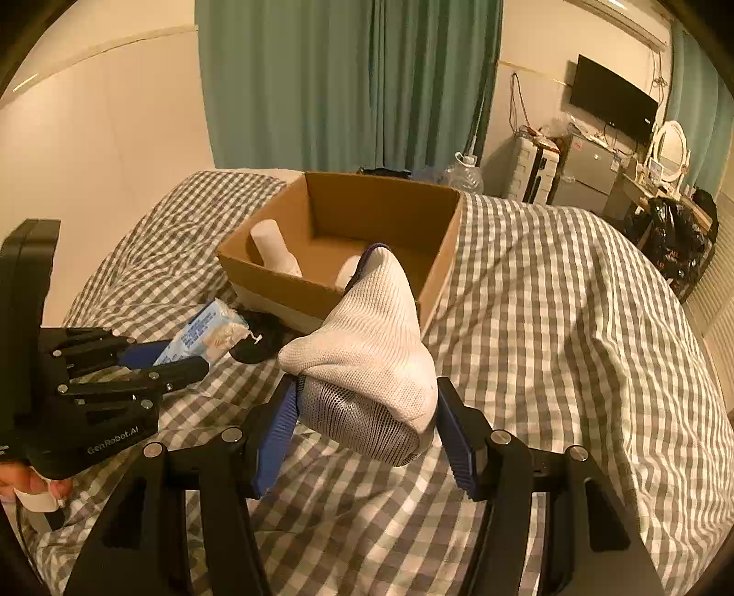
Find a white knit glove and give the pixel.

<371, 348>

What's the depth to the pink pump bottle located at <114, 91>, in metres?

Pink pump bottle not visible

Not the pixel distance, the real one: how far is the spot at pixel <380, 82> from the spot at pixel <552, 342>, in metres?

2.191 metres

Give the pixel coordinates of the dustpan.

Not in the image

